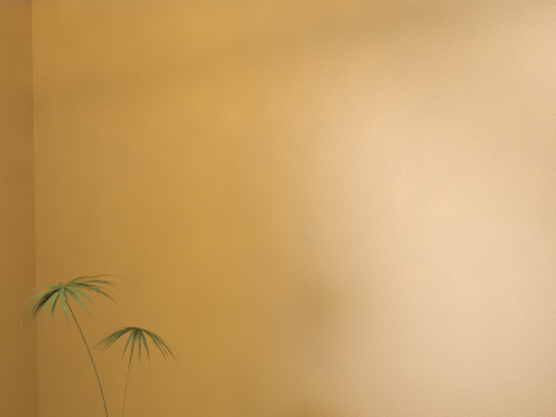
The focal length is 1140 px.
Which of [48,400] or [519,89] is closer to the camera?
[519,89]

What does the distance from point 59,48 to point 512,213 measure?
4.71 m

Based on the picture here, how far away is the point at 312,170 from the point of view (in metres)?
7.75

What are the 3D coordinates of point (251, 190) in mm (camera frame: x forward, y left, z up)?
(8145, 195, 129)

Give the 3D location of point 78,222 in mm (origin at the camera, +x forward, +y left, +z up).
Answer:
(9547, 1684, -121)

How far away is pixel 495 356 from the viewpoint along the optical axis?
6766 mm

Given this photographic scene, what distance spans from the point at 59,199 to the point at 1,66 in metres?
1.31

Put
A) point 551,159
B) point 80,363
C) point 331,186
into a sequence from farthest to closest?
1. point 80,363
2. point 331,186
3. point 551,159

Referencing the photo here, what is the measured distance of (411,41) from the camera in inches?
284

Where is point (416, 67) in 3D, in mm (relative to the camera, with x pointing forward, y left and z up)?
(7177, -854, 880)

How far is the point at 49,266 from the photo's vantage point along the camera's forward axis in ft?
32.2

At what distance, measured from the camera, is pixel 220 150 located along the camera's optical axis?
8.38 metres

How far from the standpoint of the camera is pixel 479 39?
6.87 m

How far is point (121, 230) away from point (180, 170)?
2.77ft

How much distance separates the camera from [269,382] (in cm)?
799

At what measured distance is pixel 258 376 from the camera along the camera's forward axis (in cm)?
805

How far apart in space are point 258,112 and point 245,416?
216 cm

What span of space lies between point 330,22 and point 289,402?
258cm

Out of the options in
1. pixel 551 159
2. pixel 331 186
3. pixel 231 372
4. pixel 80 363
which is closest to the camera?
pixel 551 159

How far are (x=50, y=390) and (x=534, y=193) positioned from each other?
4930 millimetres

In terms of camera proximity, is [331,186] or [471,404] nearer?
[471,404]

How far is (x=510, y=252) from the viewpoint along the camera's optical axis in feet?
22.0
